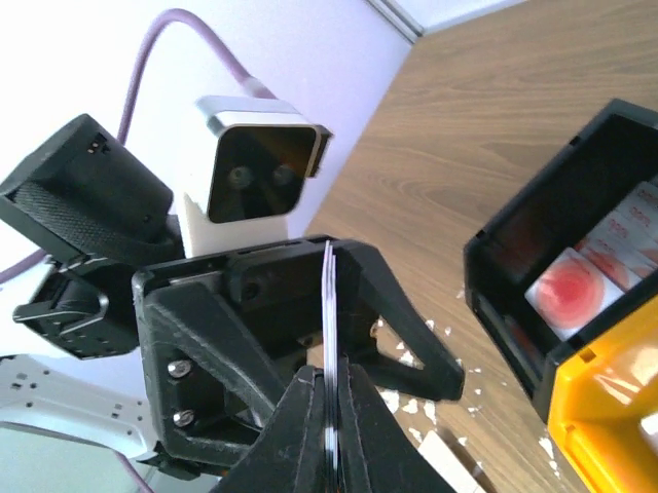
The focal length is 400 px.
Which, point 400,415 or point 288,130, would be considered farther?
point 400,415

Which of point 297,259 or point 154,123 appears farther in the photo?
point 154,123

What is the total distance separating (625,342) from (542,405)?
0.073m

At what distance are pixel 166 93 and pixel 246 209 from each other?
631mm

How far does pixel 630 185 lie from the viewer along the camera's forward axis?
28.8cm

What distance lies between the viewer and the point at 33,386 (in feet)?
1.376

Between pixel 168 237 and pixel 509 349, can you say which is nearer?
pixel 168 237

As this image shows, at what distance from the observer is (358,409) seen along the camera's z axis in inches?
2.69

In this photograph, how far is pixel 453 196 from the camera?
475mm

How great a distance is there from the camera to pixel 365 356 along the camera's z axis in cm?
18.8

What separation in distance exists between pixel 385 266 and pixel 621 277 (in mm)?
197

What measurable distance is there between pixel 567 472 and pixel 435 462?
108 millimetres

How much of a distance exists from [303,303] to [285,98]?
650 mm

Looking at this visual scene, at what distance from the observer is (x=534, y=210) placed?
0.296m

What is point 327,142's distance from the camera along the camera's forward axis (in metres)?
0.161

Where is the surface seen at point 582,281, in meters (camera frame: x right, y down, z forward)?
(0.184, 0.025, 0.292)

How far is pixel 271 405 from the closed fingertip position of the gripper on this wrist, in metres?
0.027

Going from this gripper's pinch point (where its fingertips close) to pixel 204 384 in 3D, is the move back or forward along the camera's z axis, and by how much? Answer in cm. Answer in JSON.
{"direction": "forward", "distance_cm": 5.2}

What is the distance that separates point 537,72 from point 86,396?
629 mm

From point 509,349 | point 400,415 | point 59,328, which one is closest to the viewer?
point 59,328

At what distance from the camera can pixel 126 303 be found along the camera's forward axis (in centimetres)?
23.8

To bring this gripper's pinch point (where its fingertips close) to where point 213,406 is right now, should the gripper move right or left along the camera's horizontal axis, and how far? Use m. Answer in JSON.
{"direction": "left", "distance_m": 0.045}

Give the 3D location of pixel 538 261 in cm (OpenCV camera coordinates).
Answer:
(17.0, 1.1, 32.7)

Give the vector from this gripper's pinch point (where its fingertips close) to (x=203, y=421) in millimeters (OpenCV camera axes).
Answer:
(-48, 32, 54)

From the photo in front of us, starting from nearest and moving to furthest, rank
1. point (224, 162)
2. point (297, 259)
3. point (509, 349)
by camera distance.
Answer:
point (224, 162), point (297, 259), point (509, 349)

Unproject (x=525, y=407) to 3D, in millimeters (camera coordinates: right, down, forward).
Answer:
(147, 120, 299)

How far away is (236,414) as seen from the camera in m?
0.154
